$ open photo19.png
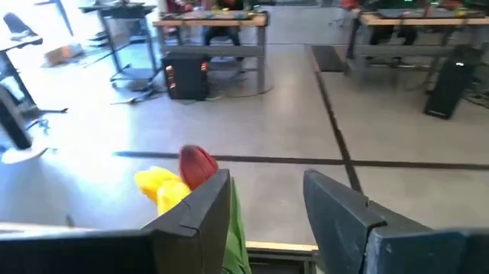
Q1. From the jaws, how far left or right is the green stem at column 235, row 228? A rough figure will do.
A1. Left 26 mm

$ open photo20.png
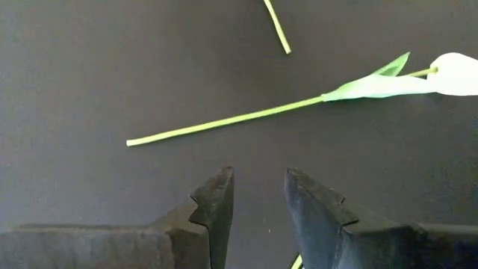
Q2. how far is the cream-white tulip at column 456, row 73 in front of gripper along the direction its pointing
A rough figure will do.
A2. 133 mm

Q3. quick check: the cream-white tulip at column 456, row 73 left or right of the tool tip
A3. Right

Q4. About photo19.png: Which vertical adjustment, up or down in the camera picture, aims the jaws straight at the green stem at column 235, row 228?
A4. Down

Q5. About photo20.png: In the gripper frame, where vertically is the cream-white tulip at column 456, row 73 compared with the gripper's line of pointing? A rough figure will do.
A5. Up 34 mm

